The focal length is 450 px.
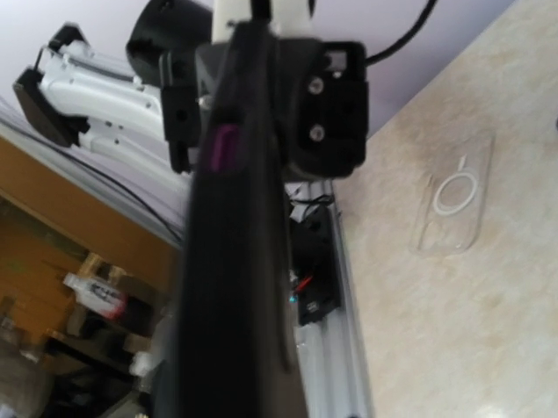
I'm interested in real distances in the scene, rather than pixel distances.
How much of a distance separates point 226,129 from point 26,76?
40.0 centimetres

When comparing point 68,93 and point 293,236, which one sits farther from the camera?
point 293,236

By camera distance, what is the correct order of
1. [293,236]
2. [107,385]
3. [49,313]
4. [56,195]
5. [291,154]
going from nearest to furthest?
1. [291,154]
2. [293,236]
3. [56,195]
4. [107,385]
5. [49,313]

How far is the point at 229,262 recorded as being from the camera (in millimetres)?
61

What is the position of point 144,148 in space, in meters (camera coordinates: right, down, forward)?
(-0.149, -0.067, 0.483)

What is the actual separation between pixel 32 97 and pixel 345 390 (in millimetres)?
423

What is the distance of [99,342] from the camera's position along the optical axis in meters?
3.337

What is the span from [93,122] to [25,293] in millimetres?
4718

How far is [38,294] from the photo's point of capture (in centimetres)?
441.1

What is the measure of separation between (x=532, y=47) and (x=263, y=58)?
501mm

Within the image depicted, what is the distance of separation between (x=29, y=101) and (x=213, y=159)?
41.7 cm

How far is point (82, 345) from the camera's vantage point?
10.823 feet

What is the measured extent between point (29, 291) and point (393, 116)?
15.678 feet

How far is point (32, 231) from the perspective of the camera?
4.449m

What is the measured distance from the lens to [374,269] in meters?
0.500

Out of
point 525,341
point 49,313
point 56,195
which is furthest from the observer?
point 49,313

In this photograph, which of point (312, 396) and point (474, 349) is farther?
point (312, 396)

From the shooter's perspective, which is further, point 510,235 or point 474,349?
point 510,235

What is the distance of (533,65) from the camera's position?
1.510ft

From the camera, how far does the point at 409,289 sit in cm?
43.6

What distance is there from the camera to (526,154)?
15.86 inches

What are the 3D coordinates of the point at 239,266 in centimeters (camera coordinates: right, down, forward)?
(-0.5, 0.8, 6.0)

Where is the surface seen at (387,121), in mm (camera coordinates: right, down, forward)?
(178, -144, 720)
